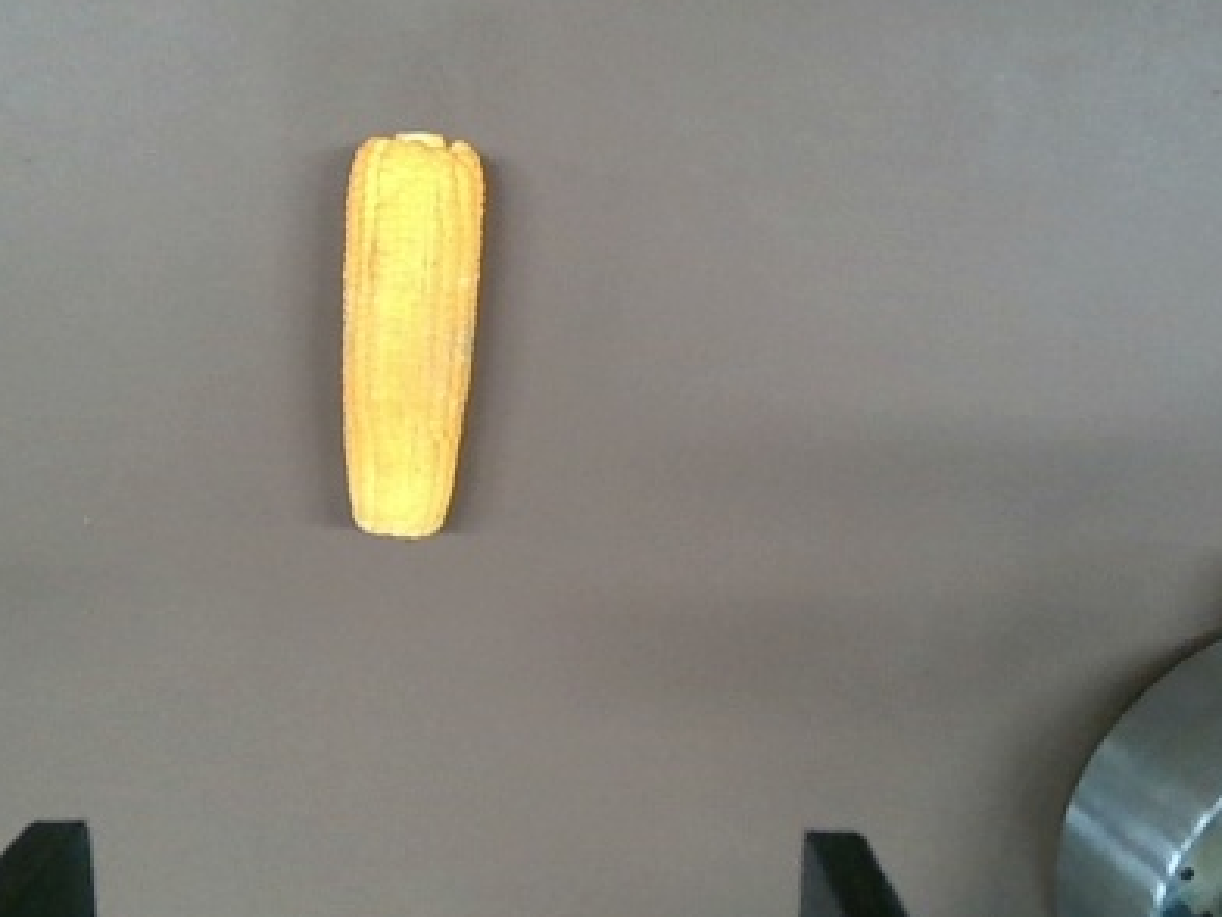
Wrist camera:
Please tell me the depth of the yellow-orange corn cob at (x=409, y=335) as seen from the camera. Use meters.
0.446 m from the camera.
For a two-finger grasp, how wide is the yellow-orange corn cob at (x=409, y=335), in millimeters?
Somewhere near 50 mm.
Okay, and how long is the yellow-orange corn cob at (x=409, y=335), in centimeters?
It's about 15.5 cm long.
